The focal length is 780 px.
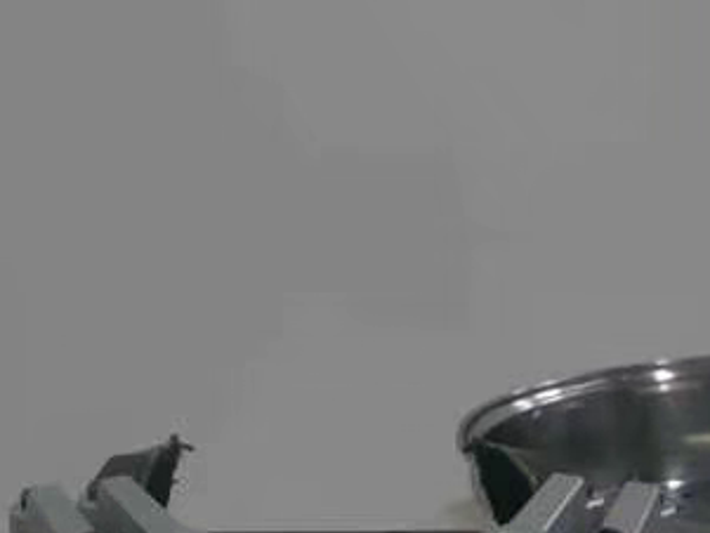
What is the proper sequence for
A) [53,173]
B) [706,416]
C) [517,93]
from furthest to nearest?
[517,93], [53,173], [706,416]

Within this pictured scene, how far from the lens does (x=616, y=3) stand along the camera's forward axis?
2.117ft

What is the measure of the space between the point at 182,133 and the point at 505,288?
288 mm

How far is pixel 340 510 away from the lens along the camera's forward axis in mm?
637

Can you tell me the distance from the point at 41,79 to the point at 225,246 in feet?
0.610

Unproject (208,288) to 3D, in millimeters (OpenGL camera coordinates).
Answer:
(-115, -18, -599)

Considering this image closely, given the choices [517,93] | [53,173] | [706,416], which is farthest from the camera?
[517,93]

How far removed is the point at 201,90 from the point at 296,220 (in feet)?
0.403

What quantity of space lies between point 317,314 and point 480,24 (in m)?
0.263

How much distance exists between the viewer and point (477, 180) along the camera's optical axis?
2.084 feet

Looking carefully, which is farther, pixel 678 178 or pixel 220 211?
pixel 678 178

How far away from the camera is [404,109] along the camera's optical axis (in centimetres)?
61.9

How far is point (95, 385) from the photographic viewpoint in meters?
0.587

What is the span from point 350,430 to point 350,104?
260 millimetres

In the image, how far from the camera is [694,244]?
675 mm

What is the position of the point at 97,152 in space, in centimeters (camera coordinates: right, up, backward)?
(-19.6, 8.7, -57.4)

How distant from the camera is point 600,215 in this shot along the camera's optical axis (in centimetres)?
65.8

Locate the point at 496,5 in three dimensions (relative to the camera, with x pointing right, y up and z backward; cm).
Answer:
(11.0, 20.5, -62.7)

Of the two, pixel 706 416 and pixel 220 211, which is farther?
pixel 220 211

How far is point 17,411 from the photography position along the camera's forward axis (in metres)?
0.577

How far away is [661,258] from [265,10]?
0.383 m

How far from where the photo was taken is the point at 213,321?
60.2 cm
